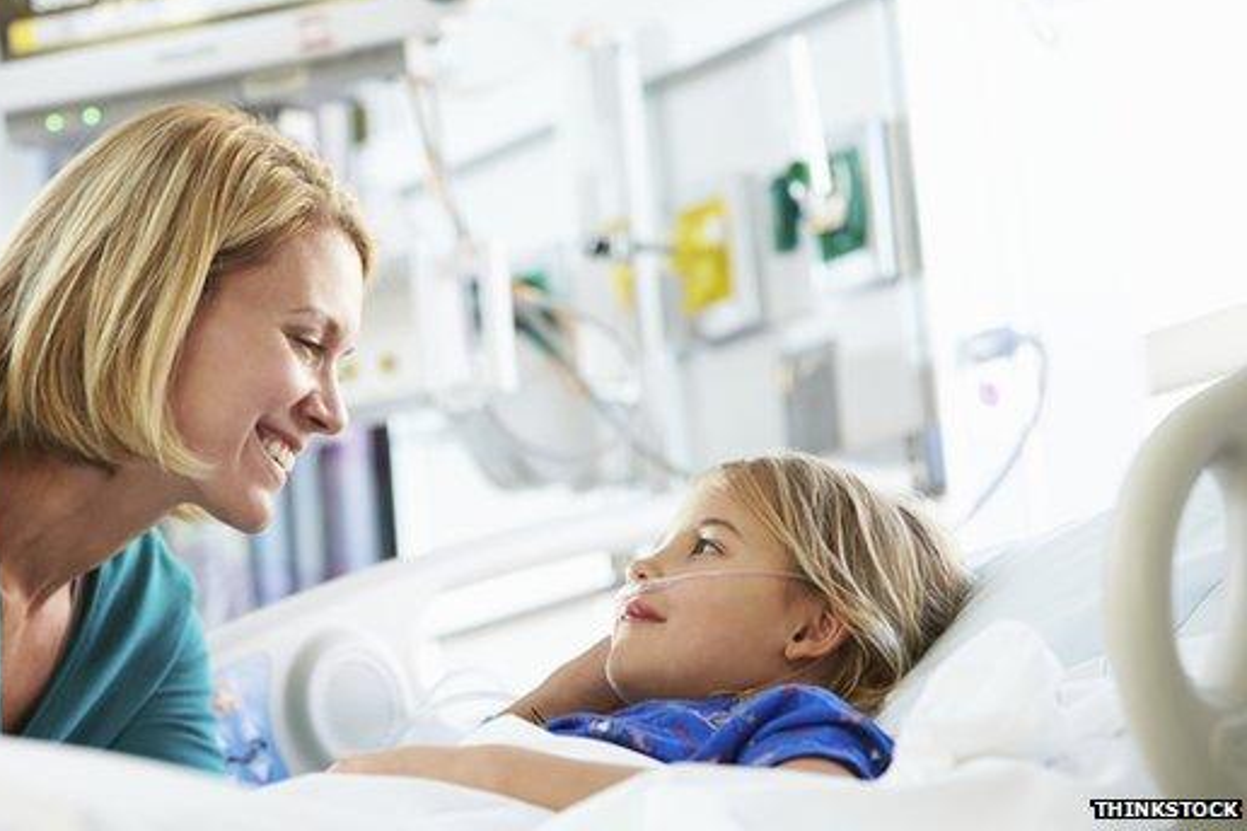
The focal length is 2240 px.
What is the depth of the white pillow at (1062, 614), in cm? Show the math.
Edges: (887, 697), (1226, 573)
True span ≈ 32.0 cm
Span in pixels = √((1226 - 887)² + (697 - 573)²) = 361 px
Distance from the camera = focal length × true span / span in pixels = 2240 × 32.0 / 361 = 198.6 cm
